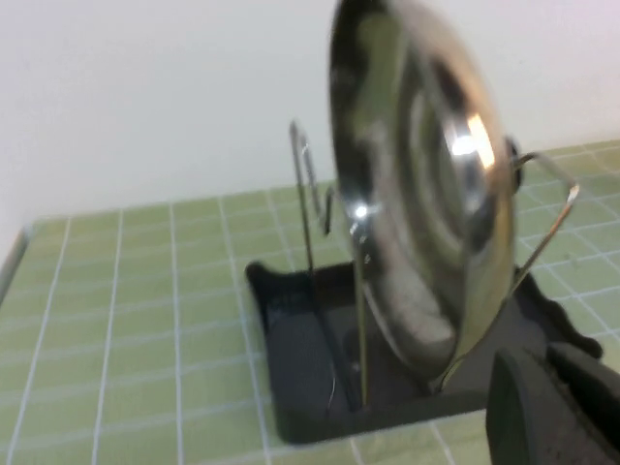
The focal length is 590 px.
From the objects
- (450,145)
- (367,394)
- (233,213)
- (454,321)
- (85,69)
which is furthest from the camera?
(233,213)

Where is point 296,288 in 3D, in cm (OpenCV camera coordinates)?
(-0.7, 3.2, 43.9)

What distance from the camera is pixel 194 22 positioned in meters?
0.48

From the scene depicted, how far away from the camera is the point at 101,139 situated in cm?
52.3

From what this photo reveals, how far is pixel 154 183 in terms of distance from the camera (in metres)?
0.56

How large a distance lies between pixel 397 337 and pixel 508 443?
0.960 feet

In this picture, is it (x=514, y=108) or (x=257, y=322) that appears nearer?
(x=257, y=322)

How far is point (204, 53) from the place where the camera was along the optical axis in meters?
0.50

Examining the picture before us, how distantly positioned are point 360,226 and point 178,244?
19.2cm

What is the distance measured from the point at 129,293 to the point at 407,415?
0.23 m

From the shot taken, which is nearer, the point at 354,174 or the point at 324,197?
the point at 354,174

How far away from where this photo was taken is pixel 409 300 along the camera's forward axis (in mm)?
367

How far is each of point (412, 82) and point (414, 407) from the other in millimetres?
186

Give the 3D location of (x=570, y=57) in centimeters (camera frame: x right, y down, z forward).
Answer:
(25.7, -18.4, 58.0)

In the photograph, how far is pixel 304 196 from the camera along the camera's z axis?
0.56 m

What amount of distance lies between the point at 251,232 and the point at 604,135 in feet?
1.33

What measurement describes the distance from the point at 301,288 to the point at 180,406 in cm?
12.9

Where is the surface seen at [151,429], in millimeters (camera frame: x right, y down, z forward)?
(-89, 106, 341)

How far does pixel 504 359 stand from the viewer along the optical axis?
0.10m

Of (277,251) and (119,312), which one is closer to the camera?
(119,312)

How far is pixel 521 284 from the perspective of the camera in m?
0.44

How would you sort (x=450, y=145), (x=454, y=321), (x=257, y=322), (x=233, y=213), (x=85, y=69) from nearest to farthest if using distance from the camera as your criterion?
(x=450, y=145) → (x=454, y=321) → (x=257, y=322) → (x=85, y=69) → (x=233, y=213)

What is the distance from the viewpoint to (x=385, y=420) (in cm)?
33.6
